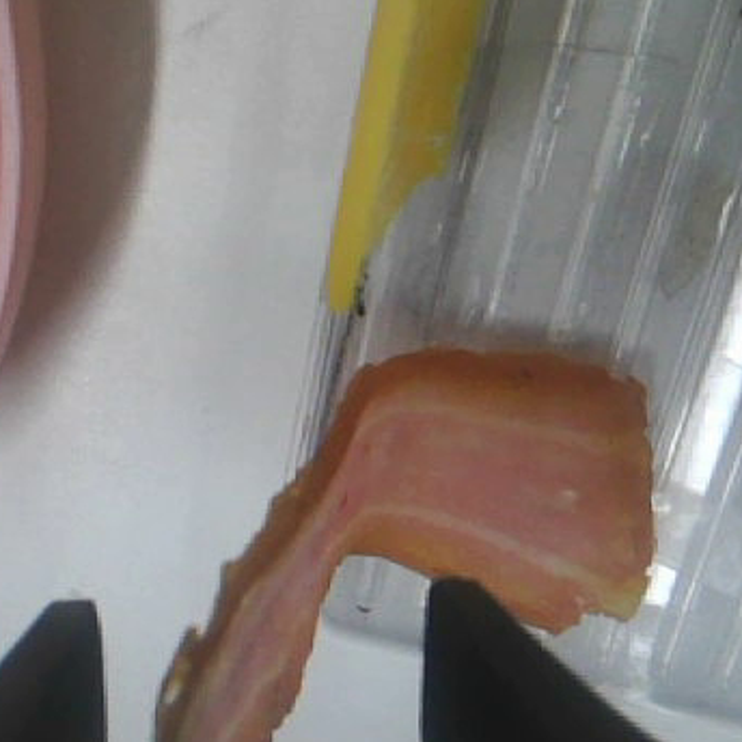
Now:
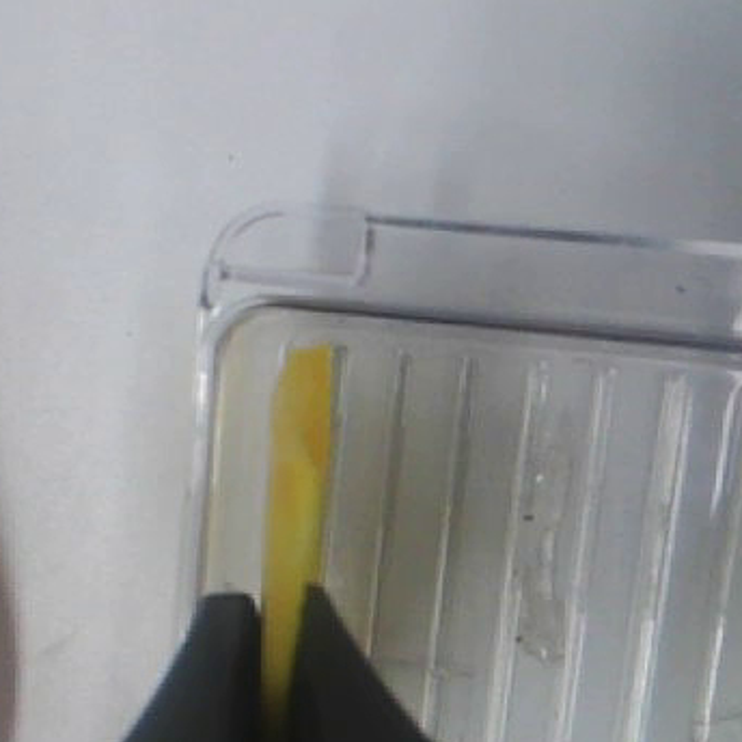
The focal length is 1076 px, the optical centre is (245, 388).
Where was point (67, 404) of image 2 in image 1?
out of view
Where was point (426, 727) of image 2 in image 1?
[614, 123]
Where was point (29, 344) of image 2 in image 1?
out of view
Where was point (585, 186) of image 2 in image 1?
out of view
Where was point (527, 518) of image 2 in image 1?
out of view
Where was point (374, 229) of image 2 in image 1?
out of view
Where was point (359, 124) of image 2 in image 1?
out of view
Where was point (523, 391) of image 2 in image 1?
out of view
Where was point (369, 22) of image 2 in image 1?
out of view
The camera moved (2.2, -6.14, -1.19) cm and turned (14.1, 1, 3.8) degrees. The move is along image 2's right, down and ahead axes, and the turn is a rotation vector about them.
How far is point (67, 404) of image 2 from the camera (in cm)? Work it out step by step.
In image 1: out of view, so can't triangulate
Depth by eye ≈ 19.1 cm
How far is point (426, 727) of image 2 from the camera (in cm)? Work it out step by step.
In image 1: (614, 123)
Lens distortion: small
With the camera's turn undone = (614, 123) rotated by (-14.1, -1, -3.8) degrees = (573, 371)
Shift in y = 371 - 727 = -356 px
Pixels from centre = 371 - 388 = -17 px
Depth = (focal length * move down - pixels from centre * move ahead) / shift = (1076 * (-6.14) - (-17) * (-1.19)) / (-356) = (-6606.64 - 20.23) / (-356) = -6626.87 / (-356) = 18.6 cm
